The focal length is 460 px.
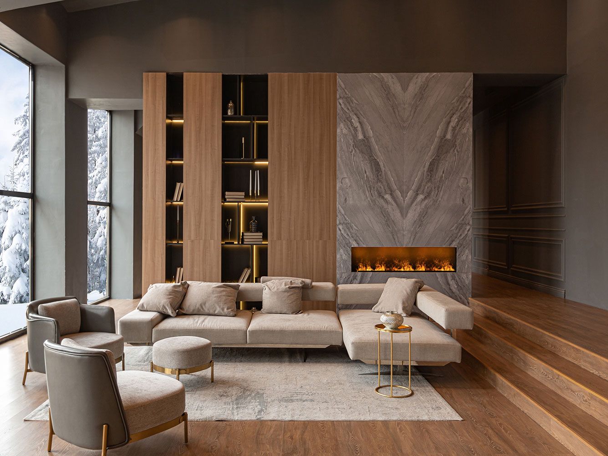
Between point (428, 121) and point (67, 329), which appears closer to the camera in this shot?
point (67, 329)

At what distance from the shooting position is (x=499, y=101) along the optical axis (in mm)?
8333

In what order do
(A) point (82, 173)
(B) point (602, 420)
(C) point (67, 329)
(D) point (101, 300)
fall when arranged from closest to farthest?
(B) point (602, 420)
(C) point (67, 329)
(A) point (82, 173)
(D) point (101, 300)

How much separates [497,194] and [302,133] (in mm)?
4256

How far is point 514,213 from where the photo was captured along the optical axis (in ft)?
25.9

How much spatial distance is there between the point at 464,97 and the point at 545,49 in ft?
4.40

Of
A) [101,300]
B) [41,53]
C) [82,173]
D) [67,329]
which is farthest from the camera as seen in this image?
[101,300]

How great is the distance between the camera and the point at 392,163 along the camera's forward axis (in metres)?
6.37

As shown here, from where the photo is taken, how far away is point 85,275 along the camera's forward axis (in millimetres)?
7221

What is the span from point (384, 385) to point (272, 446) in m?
1.45

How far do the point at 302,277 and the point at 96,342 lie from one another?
297 cm

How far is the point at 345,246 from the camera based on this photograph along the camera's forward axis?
6375 millimetres

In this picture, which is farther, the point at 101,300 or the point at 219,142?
the point at 101,300

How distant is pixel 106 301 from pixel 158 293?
4234 millimetres

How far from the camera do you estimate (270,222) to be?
6.36 metres

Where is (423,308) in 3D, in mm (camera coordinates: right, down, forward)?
(1278, 860, 4974)

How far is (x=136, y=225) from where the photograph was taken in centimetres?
888

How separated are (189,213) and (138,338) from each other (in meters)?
2.16

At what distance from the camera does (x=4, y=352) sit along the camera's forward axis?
5151 mm

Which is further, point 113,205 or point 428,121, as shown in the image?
point 113,205

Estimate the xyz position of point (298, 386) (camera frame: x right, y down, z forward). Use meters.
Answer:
(-0.05, 1.44, 4.15)

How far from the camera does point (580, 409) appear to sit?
3.46 m

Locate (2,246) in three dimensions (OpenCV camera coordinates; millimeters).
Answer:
(-3770, 236, 5621)
